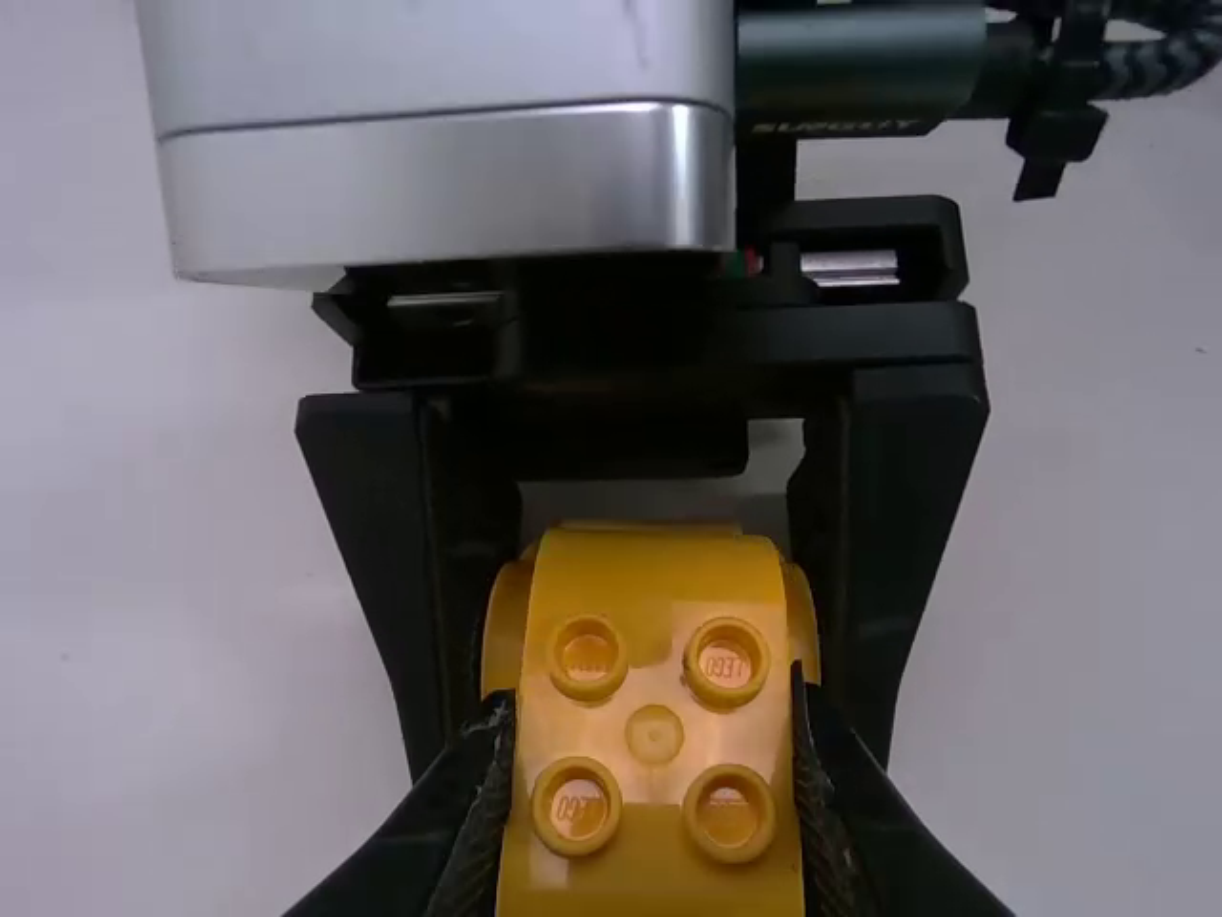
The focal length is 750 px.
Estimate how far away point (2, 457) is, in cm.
18.9
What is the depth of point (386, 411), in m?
0.104
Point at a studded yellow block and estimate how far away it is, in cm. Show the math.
Location: (646, 644)
Edges: (518, 721), (789, 721)
Apparent span = 789 - 518 = 271 px
Actual span: about 3.2 cm
Distance from the camera = focal length * actual span / apparent span = 750 * 3.2 / 271 = 8.9 cm
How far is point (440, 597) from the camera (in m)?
0.107
